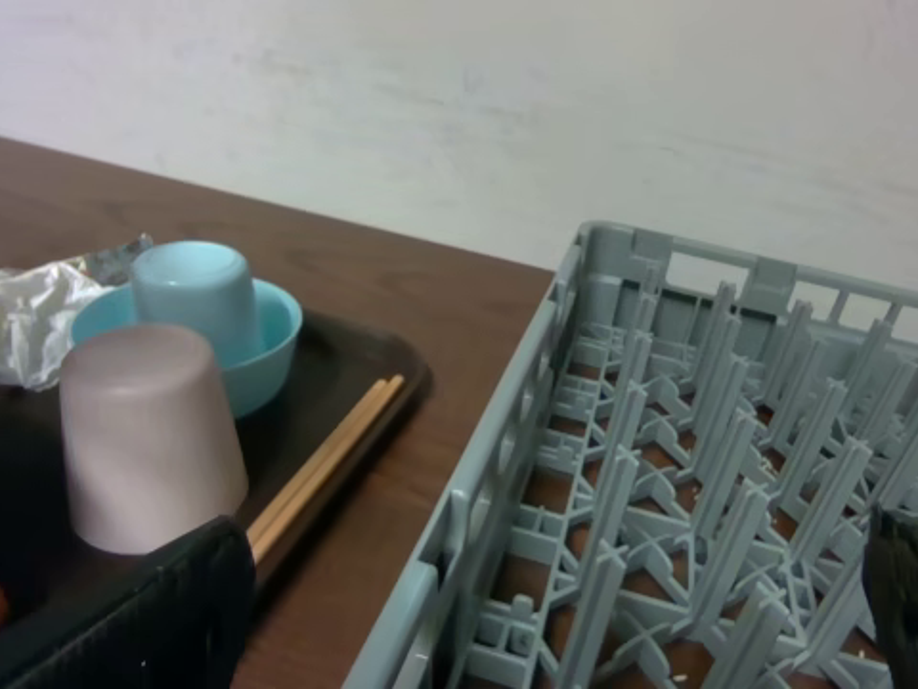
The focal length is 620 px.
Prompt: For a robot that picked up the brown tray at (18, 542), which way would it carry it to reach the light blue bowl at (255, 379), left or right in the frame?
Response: Right

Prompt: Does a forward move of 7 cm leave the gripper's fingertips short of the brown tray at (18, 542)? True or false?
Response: True

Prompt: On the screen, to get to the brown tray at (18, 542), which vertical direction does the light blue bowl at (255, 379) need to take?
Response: Down

